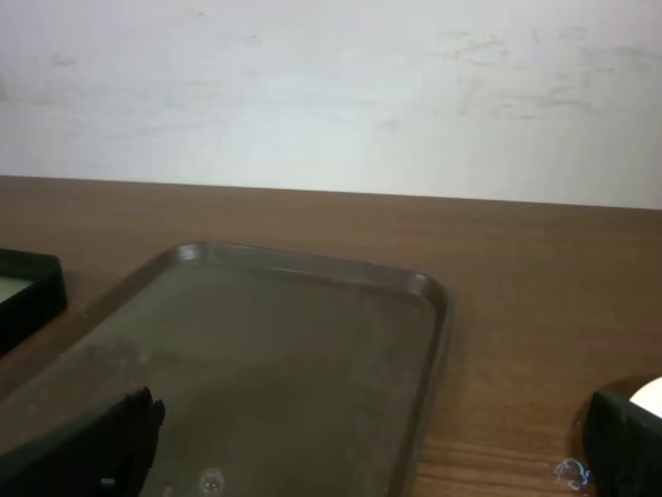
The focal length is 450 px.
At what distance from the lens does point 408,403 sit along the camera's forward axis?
1.005 feet

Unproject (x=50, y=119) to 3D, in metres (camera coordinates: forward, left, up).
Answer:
(0.693, 0.413, 0.191)

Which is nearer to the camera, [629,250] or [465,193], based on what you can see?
[629,250]

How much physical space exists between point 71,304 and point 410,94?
44.2 centimetres

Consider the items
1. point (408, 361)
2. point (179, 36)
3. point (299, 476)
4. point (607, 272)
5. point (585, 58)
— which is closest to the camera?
point (299, 476)

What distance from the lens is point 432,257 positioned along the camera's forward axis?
479 mm

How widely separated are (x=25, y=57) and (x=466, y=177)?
2.083 feet

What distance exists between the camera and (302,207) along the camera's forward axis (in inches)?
23.83

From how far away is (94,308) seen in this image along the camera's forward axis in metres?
0.413

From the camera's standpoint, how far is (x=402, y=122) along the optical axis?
0.584 metres

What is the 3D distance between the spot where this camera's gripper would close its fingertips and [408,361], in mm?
259

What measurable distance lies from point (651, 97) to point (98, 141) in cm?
75.4

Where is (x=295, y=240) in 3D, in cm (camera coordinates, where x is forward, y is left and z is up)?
(52.3, 3.9, 0.9)

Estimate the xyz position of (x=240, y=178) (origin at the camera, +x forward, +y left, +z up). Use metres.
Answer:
(0.673, 0.132, 0.103)

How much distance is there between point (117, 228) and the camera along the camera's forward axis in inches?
22.52

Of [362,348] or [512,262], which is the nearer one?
[362,348]

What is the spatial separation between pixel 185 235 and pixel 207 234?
27 millimetres

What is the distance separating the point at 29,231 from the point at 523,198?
24.96 inches

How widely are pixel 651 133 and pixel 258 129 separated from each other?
51.0 cm

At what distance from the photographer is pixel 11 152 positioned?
736 millimetres

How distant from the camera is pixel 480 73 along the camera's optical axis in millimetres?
534

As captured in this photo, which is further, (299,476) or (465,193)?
(465,193)

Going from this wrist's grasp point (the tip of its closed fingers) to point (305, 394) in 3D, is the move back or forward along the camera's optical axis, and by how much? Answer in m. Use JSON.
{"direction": "forward", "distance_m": 0.225}

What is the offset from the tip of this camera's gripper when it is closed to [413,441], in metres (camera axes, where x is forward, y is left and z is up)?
(0.181, -0.044, -0.086)

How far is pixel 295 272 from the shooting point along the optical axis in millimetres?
462

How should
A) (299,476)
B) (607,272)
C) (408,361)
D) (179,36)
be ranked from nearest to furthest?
(299,476), (408,361), (607,272), (179,36)

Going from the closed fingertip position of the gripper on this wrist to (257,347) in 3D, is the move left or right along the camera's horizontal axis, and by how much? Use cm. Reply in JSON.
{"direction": "left", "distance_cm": 6.6}
